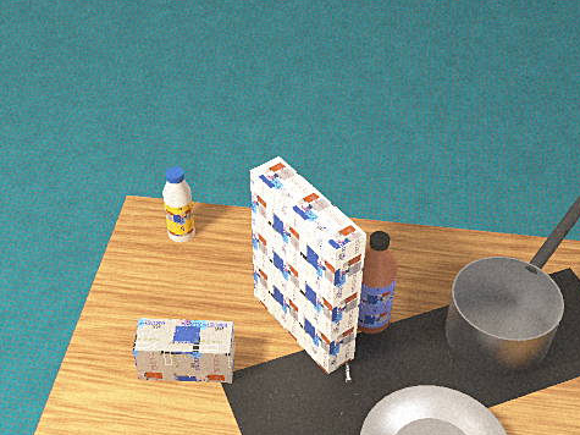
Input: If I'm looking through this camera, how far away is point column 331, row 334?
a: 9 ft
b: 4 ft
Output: b
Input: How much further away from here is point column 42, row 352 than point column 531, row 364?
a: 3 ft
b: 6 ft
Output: a
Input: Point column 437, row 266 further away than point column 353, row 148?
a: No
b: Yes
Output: a
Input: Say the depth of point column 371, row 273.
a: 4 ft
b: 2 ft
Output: a
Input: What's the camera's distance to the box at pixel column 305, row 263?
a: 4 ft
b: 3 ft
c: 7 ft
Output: a
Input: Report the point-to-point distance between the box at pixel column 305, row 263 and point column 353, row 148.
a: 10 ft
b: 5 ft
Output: b
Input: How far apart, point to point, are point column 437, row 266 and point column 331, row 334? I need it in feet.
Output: 1 ft
